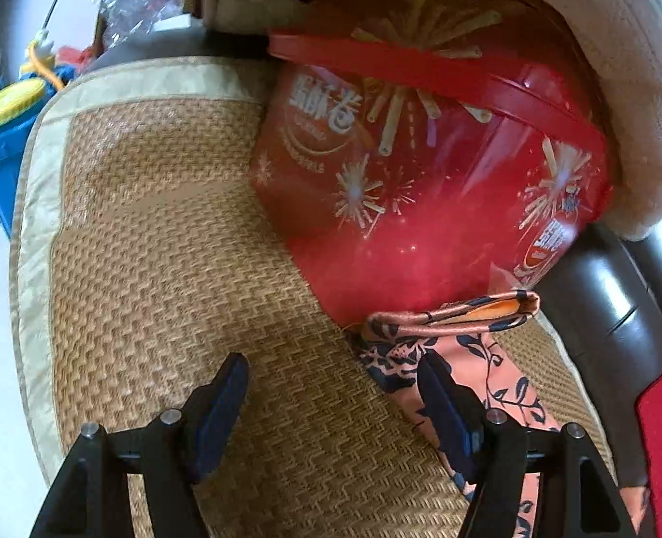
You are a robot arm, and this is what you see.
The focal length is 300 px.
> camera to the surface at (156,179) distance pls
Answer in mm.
237
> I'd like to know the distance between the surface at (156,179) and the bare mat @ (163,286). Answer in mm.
129
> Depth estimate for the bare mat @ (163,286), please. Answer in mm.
172
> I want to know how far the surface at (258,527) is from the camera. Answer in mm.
106
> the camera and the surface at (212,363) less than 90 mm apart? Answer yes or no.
No
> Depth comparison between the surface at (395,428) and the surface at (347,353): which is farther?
surface at (347,353)
